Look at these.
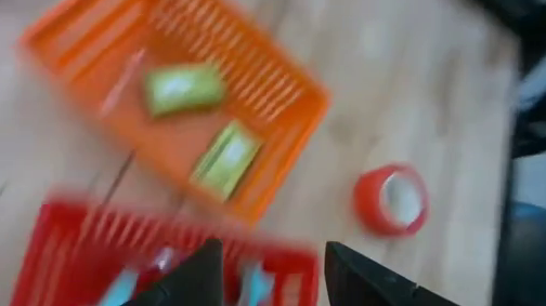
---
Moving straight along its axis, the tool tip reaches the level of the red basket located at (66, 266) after 3 in.
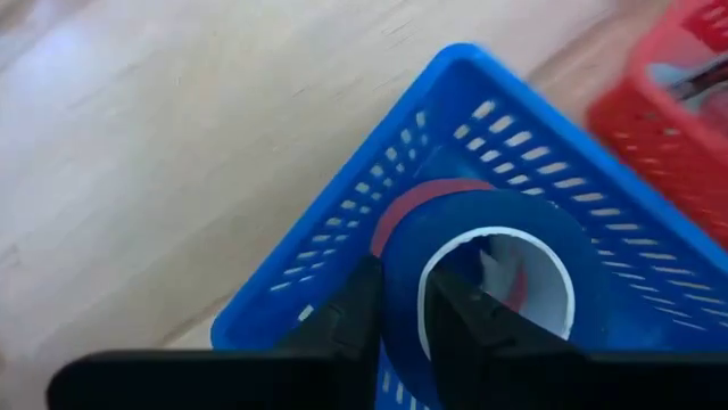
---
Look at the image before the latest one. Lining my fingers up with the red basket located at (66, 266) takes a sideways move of 4 in to the left.
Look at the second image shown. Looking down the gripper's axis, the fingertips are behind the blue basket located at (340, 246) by 2 in.
